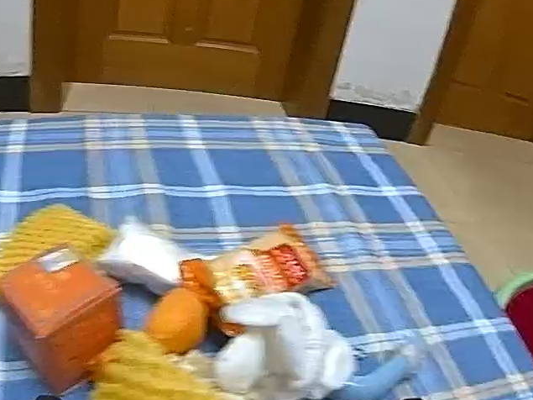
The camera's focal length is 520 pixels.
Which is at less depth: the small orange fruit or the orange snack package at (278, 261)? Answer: small orange fruit
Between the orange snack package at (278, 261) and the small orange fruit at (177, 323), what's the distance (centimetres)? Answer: 8.3
